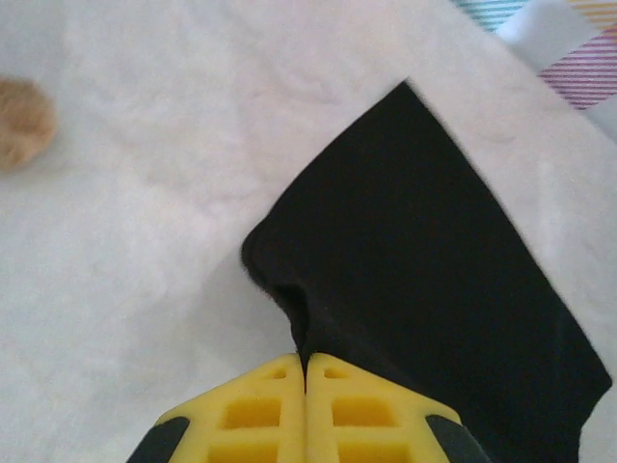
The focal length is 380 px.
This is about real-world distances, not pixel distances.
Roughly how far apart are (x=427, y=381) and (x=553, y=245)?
0.813 feet

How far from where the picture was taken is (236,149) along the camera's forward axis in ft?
1.094

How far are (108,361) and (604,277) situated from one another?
21.97 inches

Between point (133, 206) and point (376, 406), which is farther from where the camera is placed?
point (133, 206)

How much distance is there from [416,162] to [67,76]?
1.067 ft

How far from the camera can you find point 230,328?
0.301m

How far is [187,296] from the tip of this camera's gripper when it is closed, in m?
0.222

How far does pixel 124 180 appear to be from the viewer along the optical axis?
295 millimetres

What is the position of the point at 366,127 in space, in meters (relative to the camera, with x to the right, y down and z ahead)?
(0.065, -0.107, 0.385)

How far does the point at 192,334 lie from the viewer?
0.290m

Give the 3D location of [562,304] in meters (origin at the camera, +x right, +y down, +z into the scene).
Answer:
(0.296, 0.082, 0.428)

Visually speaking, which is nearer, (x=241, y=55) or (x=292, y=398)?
(x=292, y=398)

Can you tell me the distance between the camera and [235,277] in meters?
0.311

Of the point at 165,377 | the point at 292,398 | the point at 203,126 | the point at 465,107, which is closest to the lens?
the point at 292,398

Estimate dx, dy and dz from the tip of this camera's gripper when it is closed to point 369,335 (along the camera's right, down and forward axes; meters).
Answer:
(0.058, 0.054, 0.238)

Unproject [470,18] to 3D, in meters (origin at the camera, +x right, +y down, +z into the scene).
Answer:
(0.216, -0.275, 0.481)

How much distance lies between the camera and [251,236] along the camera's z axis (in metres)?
0.321

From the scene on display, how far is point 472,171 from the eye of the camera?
423mm

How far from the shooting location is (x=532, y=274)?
421 millimetres

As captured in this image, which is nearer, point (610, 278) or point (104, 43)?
point (104, 43)

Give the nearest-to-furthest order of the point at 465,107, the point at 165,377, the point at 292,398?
1. the point at 292,398
2. the point at 165,377
3. the point at 465,107

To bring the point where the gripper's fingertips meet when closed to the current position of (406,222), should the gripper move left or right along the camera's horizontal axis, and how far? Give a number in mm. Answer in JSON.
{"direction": "right", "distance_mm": 101}

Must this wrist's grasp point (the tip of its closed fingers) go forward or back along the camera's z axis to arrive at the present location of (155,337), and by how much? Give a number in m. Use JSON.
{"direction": "forward", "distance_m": 0.188}

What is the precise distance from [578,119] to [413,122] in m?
0.290

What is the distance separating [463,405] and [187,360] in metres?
0.254

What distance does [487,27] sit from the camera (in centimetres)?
48.8

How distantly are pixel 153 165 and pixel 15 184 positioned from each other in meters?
0.095
